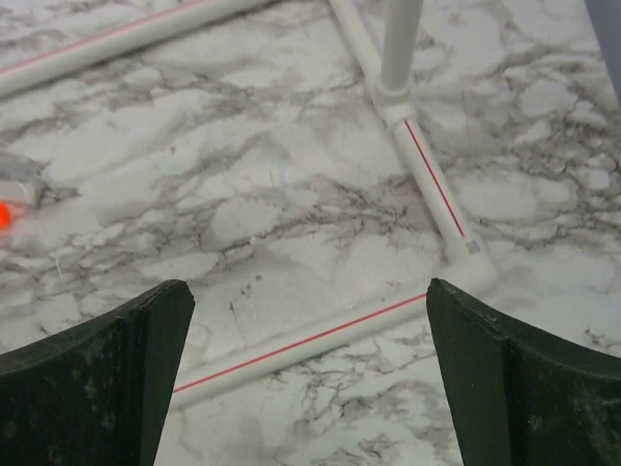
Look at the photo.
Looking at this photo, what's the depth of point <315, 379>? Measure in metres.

0.347

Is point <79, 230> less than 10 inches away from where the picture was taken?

no

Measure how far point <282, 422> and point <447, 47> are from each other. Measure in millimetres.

409

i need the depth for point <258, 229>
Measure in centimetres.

39.3

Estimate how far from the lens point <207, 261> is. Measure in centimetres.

38.9

